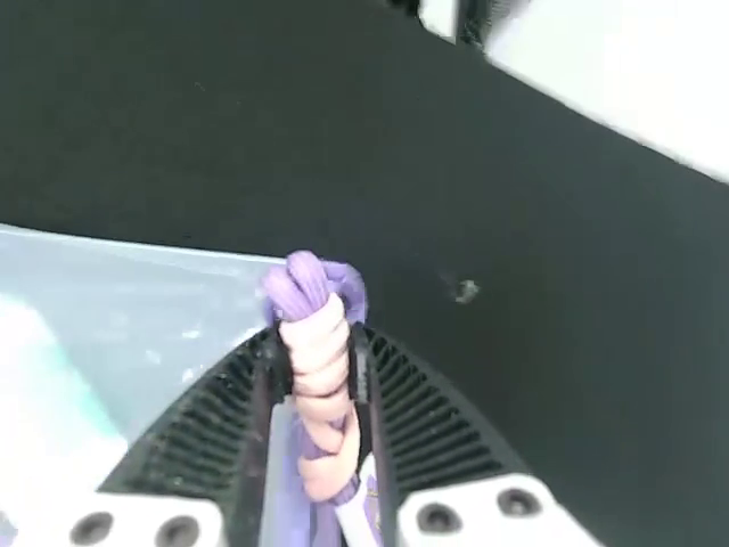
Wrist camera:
Which is farther from the spot the photo was taken from, the point at (447, 68) or the point at (205, 448)? -> The point at (447, 68).
how far is it the point at (611, 150) to the point at (205, 448) -> 38.9cm.
Is the distance from the camera to the point at (611, 150) smaller than the distance from the camera to the point at (396, 204)? (Y/N) -> N.
From where this photo was taken, how far away is the point at (492, 250)? -> 33.7cm.
distance camera the point at (181, 308) -> 26.5cm.
Please determine how far apart the point at (447, 68) and the point at (181, 308) are. -> 23.5cm.
Estimate the camera's range to the point at (443, 459). -> 8.9cm.
